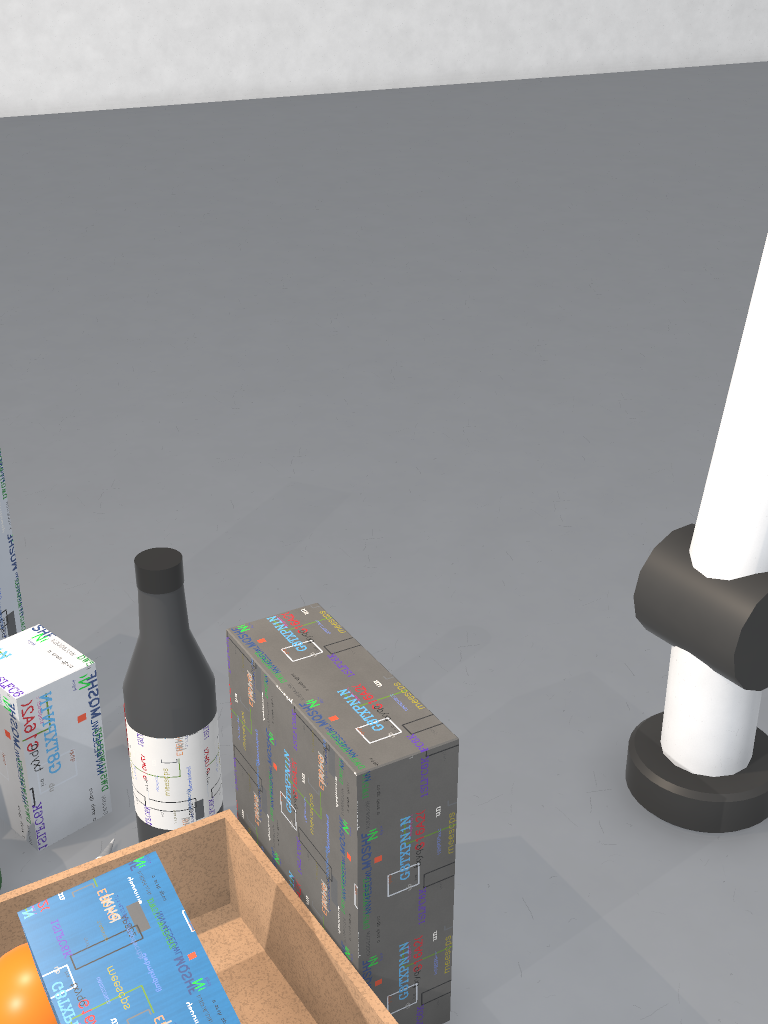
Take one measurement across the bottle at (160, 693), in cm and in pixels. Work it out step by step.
Real span ≈ 5.7 cm
Endpoints: (124, 697), (214, 688)
Span in the image = sqrt((214 - 124)^2 + (697 - 688)^2) = 90 px
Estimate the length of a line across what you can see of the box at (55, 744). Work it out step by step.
Real span ≈ 14.5 cm
Endpoints: (55, 842), (56, 636)
Span in the image = sqrt((56 - 55)^2 + (842 - 636)^2) = 206 px
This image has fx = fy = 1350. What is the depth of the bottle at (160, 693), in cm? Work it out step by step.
Depth = focal length * real span / span in the image = 1350 * 5.7 / 90 = 85.5 cm
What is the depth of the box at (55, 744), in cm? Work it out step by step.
Depth = focal length * real span / span in the image = 1350 * 14.5 / 206 = 95.0 cm
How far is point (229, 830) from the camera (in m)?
0.858
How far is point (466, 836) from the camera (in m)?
0.956
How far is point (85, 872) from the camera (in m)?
0.817
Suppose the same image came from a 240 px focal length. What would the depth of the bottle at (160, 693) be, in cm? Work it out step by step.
Depth = focal length * real span / span in the image = 240 * 5.7 / 90 = 15.2 cm
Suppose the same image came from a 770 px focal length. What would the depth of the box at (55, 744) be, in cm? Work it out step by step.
Depth = focal length * real span / span in the image = 770 * 14.5 / 206 = 54.2 cm
